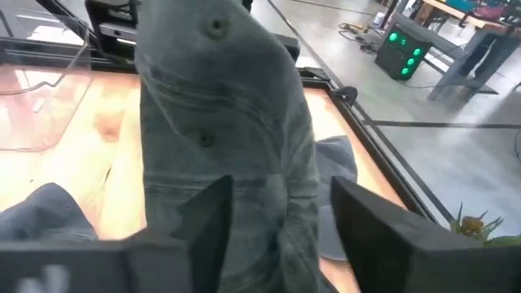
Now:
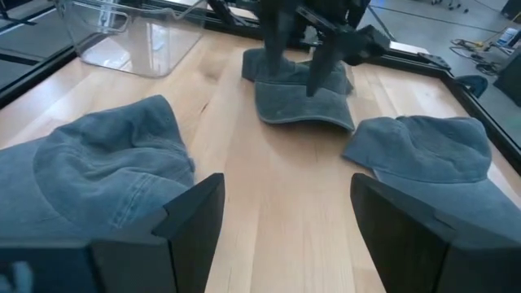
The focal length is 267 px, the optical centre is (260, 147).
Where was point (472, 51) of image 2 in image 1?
[356, 34]
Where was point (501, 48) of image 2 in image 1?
[375, 30]
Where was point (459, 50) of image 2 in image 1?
[346, 33]
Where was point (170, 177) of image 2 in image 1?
hidden
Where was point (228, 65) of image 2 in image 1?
[126, 114]
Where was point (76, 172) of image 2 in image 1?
out of view
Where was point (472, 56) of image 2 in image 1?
[356, 38]
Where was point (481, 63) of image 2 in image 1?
[363, 44]
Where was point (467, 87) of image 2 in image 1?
[343, 97]
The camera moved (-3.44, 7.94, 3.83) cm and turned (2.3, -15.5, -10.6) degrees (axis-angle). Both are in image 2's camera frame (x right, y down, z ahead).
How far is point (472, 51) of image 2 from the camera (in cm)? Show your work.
Same point in image 1: (356, 34)
Lens distortion: small
Corrected for the turn = (356, 34) rotated by (-2.3, 15.5, 10.6) degrees = (469, 59)
Disparity in y = 59 - 51 = 8 px, too small to triangulate
Estimated depth: about 332.1 cm
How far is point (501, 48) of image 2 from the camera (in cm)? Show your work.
Same point in image 1: (375, 30)
Lens distortion: small
Corrected for the turn = (375, 30) rotated by (-2.3, 15.5, 10.6) degrees = (495, 56)
Disparity in y = 56 - 48 = 8 px, too small to triangulate
Estimated depth: about 354.6 cm
